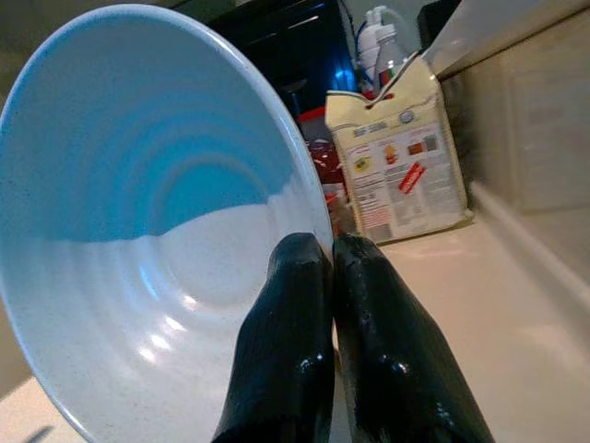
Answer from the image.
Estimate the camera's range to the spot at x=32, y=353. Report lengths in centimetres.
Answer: 16.4 cm
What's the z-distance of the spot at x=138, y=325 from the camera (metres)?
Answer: 0.179 m
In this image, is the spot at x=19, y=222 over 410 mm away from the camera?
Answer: nope
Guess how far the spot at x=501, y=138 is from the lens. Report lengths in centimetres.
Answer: 34.4 cm
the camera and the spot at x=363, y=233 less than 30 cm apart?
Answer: nope
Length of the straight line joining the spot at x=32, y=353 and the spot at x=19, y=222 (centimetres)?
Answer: 5.8 cm
